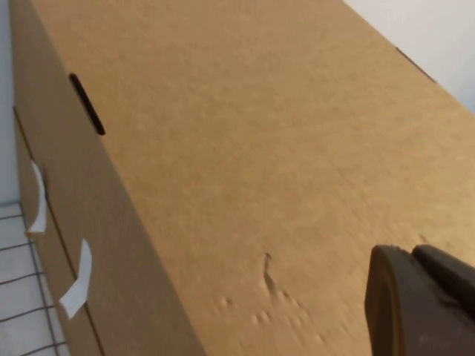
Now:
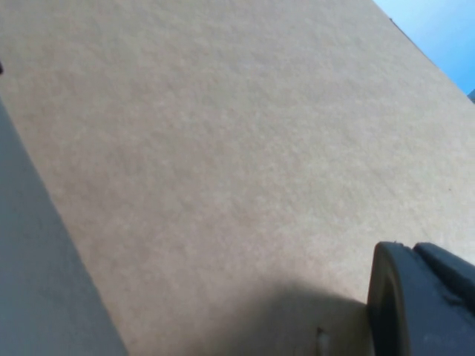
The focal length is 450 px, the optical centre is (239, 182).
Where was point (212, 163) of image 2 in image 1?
[213, 170]
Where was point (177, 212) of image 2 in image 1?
[188, 196]
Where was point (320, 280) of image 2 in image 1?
[272, 231]
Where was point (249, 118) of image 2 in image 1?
[243, 142]
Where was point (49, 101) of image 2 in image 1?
[126, 146]
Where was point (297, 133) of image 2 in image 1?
[278, 148]
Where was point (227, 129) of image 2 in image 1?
[226, 150]
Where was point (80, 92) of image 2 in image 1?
[141, 139]
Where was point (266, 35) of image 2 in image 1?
[269, 85]
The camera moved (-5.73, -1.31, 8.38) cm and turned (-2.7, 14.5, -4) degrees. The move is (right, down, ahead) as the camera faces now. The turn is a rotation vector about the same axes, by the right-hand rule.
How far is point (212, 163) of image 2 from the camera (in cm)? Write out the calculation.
Same point in image 1: (213, 170)
Lens distortion: small
Corrected for the turn = (213, 170) rotated by (2.7, -14.5, 4) degrees = (96, 142)
Parallax in x = 96 - 212 = -116 px
Pixels from centre = 96 - 239 = -143 px
Depth = (focal length * move right - pixels from centre * move ahead) / parallax = (450 * (-5.73) - (-143) * 8.38) / (-116) = (-2578.5 - (-1198.34)) / (-116) = -1380.16 / (-116) = 11.9 cm
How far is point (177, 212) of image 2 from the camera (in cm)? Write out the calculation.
Same point in image 1: (188, 196)
Lens distortion: small
Corrected for the turn = (188, 196) rotated by (2.7, -14.5, 4) degrees = (66, 167)
Parallax in x = 66 - 177 = -111 px
Pixels from centre = 66 - 239 = -173 px
Depth = (focal length * move right - pixels from centre * move ahead) / parallax = (450 * (-5.73) - (-173) * 8.38) / (-111) = (-2578.5 - (-1449.74)) / (-111) = -1128.76 / (-111) = 10.2 cm
